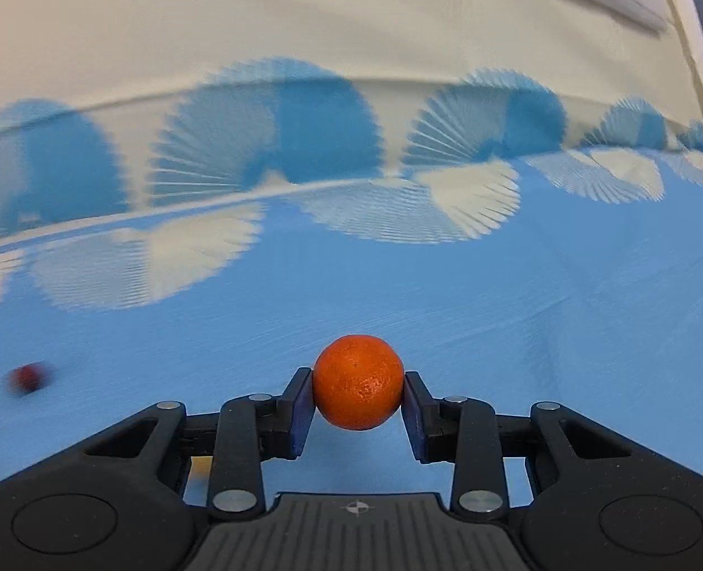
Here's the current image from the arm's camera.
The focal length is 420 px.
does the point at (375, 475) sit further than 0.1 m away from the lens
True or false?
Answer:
True
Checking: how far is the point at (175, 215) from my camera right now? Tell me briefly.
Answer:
Approximately 0.426 m.
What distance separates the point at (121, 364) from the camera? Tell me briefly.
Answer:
Depth: 0.267 m.
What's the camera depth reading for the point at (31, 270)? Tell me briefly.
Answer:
About 0.358 m.
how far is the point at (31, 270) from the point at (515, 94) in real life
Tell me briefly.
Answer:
Just about 0.628 m.
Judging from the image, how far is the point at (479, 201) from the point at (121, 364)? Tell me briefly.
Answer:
0.376 m or so.
